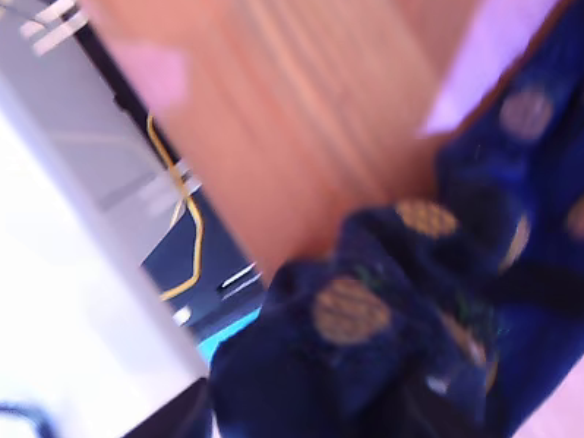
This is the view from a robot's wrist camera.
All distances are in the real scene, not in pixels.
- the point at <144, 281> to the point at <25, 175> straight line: 52 mm
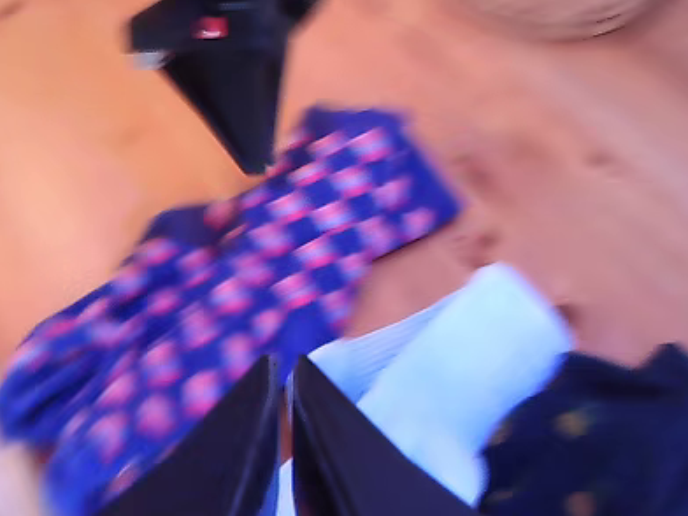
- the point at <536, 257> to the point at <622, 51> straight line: 223 mm
